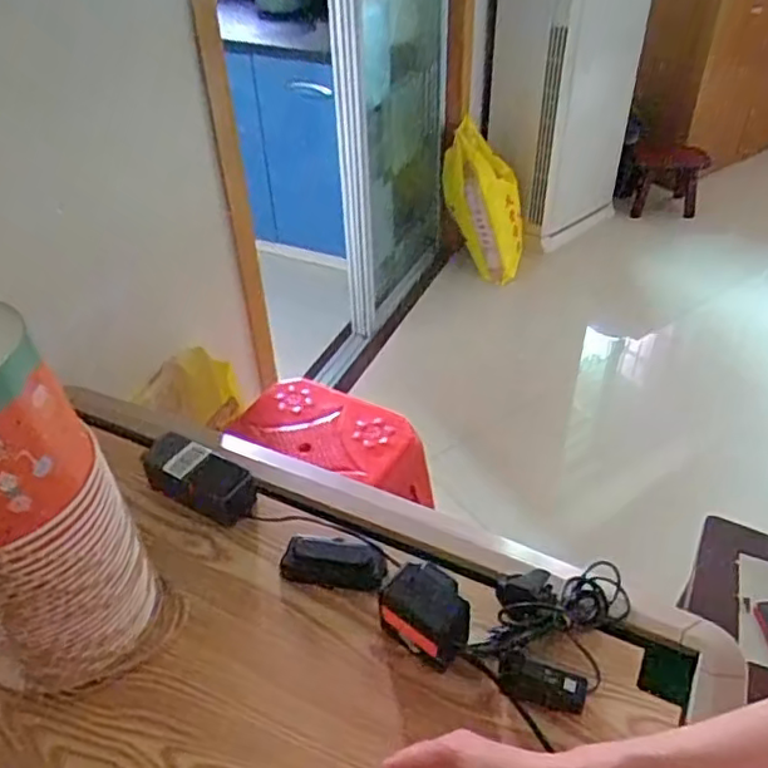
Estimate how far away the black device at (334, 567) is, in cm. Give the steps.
Edge pixels: (280, 558), (388, 569)
Real size ≈ 11.5 cm
Size in the image = sqrt((388 - 280)^2 + (569 - 558)^2) = 109 px
Focal length ≈ 720 px
Distance = focal length * real size / size in the image = 720 * 11.5 / 109 = 76.0 cm
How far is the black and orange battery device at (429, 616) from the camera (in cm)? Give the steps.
Edge pixels: (382, 584), (467, 645)
Real size ≈ 9.8 cm
Size in the image = sqrt((467 - 382)^2 + (645 - 584)^2) = 105 px
Distance = focal length * real size / size in the image = 720 * 9.8 / 105 = 67.2 cm
